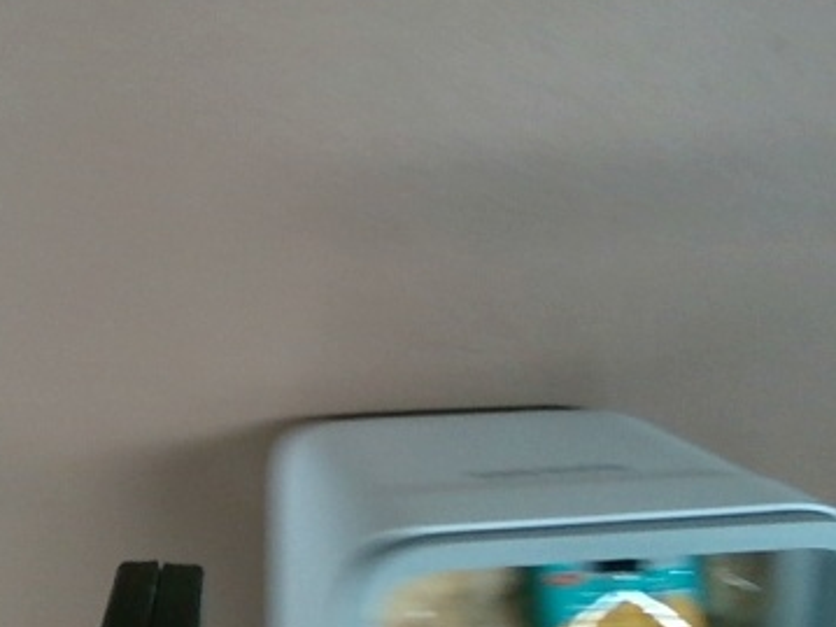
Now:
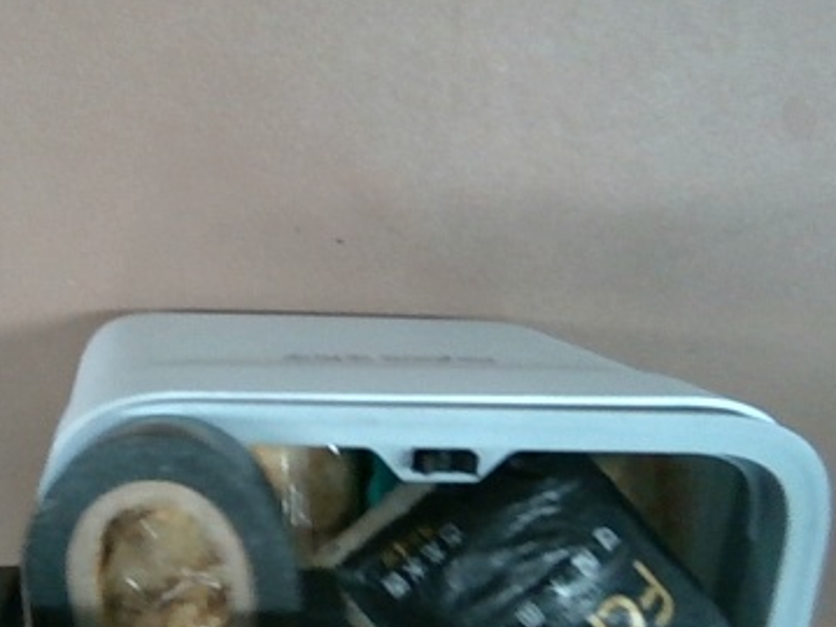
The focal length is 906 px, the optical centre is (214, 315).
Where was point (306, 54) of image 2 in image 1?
[439, 212]
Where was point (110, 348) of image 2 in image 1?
[320, 467]
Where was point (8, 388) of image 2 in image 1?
[208, 493]
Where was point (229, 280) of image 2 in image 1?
[384, 395]
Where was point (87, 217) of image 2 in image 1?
[268, 354]
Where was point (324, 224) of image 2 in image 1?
[459, 345]
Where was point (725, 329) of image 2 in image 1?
[787, 402]
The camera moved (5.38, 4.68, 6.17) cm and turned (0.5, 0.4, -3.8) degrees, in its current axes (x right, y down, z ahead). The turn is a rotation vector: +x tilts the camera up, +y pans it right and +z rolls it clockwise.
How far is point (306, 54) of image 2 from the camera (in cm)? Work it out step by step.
In image 1: (439, 212)
Lens distortion: small
Corrected for the turn = (439, 212) rotated by (-0.5, -0.4, 3.8) degrees = (438, 235)
Disparity in y = 235 - 54 = 181 px
Pixels from centre = 235 - 315 = -80 px
Depth = (focal length * move down - pixels from centre * move ahead) / disparity = (906 * 4.68 - (-80) * 6.17) / 181 = (4240.08 - (-493.6)) / 181 = 4733.68 / 181 = 26.2 cm
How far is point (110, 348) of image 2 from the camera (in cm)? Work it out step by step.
In image 1: (320, 467)
Lens distortion: small
Corrected for the turn = (320, 467) rotated by (-0.5, -0.4, 3.8) degrees = (303, 482)
Disparity in x = 303 - 110 = 193 px
Pixels from centre = 303 - 214 = 89 px
Depth = (focal length * move right - pixels from centre * move ahead) / disparity = (906 * 5.38 - 89 * 6.17) / 193 = (4874.28 - 549.13) / 193 = 4325.15 / 193 = 22.4 cm
